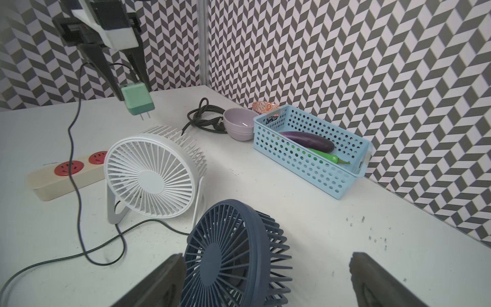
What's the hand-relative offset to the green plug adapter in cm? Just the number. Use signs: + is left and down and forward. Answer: 22.3, -3.4, 26.7
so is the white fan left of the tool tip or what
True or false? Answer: True.
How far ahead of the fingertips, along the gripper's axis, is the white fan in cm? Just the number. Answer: 15.2
